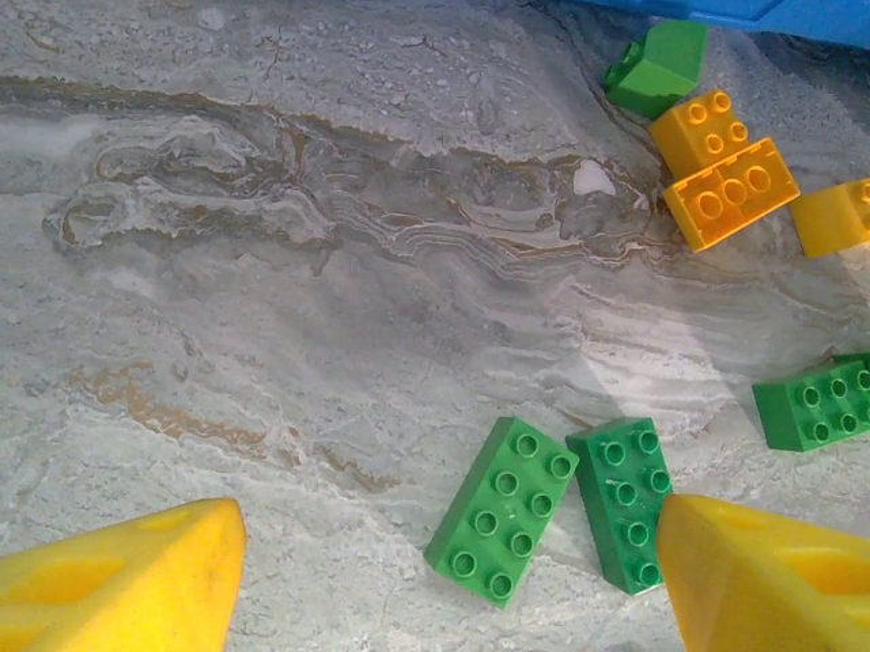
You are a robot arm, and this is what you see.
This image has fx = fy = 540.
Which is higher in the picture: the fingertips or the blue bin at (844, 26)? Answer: In the picture, the blue bin at (844, 26) appears higher than the fingertips.
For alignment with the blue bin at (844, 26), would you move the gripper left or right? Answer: Hmm, right.
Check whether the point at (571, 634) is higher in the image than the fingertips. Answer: No.
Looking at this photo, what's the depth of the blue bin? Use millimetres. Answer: 250 mm, roughly.
